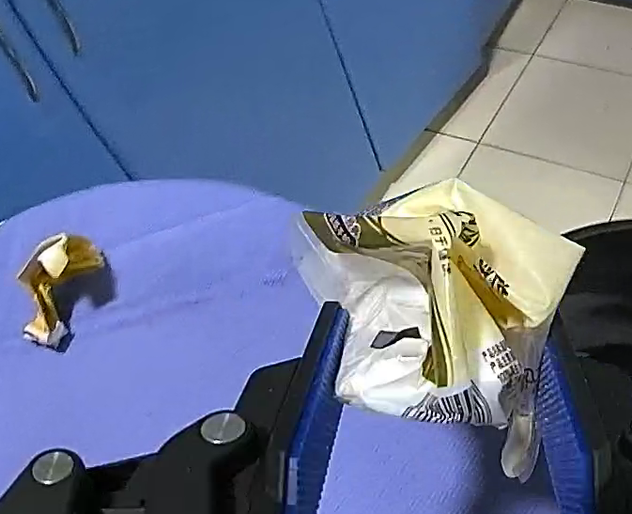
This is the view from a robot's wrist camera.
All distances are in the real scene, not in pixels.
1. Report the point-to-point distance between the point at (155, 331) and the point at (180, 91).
42.6 centimeters
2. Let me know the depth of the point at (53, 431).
27.4 centimeters
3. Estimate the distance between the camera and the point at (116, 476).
8.0 centimeters
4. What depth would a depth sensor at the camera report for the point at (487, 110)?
112.7 centimeters
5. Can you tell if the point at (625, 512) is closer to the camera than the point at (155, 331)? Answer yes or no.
yes
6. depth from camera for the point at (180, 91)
64.2 centimeters
